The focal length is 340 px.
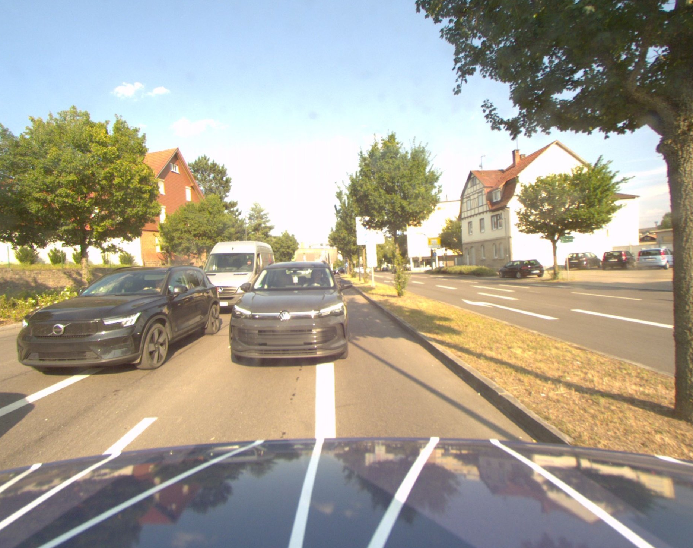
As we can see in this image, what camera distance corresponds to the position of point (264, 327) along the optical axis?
4676mm

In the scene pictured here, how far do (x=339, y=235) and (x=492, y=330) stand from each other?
92.1 feet

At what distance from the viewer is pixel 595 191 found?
67.2 feet

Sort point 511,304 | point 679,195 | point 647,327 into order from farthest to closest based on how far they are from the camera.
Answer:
point 511,304 > point 647,327 > point 679,195

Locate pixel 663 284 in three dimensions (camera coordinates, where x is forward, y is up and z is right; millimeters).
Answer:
(17946, -516, 15454)

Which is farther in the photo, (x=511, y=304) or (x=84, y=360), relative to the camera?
(x=511, y=304)

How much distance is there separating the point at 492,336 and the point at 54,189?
15.7 metres

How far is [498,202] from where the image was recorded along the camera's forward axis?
3638 centimetres

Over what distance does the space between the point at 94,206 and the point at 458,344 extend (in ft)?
55.6

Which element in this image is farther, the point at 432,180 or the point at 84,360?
the point at 432,180

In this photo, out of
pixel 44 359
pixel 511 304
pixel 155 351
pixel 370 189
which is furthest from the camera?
pixel 511 304

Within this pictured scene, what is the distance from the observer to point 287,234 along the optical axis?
168 feet

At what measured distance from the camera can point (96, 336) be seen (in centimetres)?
424

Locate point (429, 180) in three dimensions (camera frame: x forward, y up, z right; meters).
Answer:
(13.42, 3.61, 3.18)

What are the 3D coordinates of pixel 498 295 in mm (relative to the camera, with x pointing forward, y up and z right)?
(16348, -960, 6969)

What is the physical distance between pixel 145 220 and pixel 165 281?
1299 centimetres

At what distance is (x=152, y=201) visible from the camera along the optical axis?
16.8m

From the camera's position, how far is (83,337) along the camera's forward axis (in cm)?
422

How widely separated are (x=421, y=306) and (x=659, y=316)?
242 inches

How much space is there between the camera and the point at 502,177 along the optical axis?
39.2 metres

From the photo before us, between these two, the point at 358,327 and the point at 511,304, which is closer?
the point at 358,327

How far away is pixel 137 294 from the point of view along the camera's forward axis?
673 centimetres

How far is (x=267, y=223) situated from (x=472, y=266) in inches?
1208
